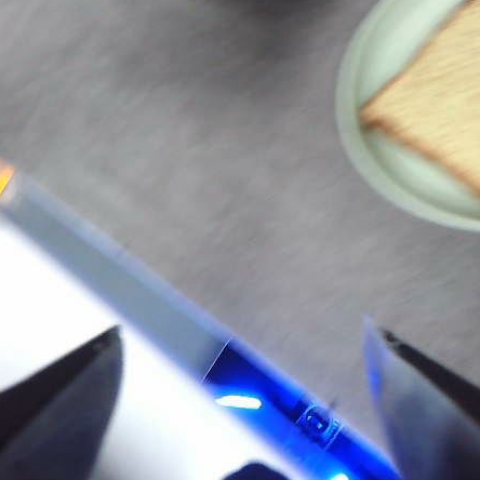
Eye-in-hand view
- please estimate depth for the plate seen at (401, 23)
I need it in inches.
= 13.7
- If the end effector should aim straight at the plate, what in-plane move is needed? I need it in inches.
= 4.3 to the right, 3.7 up
